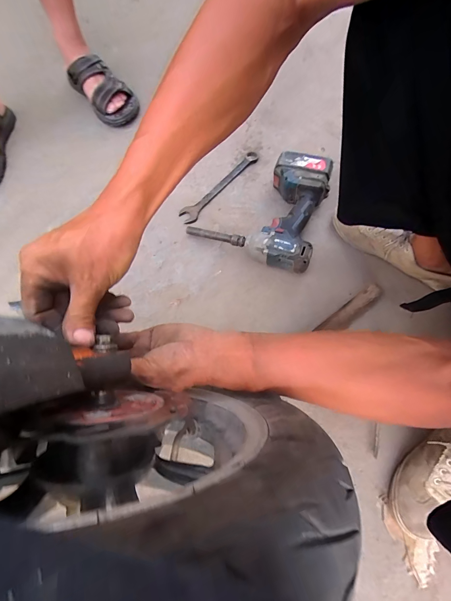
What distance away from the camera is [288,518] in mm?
126

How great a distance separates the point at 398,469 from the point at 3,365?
1.758ft

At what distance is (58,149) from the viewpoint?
704 millimetres

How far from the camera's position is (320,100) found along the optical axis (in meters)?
0.745

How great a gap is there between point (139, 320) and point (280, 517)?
0.494m

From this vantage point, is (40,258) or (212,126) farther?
(212,126)

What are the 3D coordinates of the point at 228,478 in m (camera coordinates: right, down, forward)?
(0.002, 0.093, 0.155)

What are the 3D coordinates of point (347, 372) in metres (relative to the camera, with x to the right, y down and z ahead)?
(0.119, 0.070, 0.290)

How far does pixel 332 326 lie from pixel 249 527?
445mm

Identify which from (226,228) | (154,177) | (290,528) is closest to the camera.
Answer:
(290,528)

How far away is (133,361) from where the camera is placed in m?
0.306

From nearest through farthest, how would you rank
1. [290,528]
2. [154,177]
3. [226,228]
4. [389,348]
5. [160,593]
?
[160,593], [290,528], [154,177], [389,348], [226,228]

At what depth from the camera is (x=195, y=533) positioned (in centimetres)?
11.0

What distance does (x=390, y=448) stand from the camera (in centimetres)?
46.8

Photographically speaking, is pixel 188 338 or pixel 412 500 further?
pixel 412 500

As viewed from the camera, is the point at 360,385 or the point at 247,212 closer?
the point at 360,385

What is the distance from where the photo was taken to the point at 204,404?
1.114ft

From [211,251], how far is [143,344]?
1.073 ft

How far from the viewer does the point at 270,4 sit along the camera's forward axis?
24.9 centimetres

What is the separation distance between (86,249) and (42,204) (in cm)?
56.5

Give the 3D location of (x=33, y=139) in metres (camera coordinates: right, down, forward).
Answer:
(-0.475, -0.399, 0.734)

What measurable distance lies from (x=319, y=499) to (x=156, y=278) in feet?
1.710

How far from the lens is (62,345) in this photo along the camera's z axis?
19.4cm
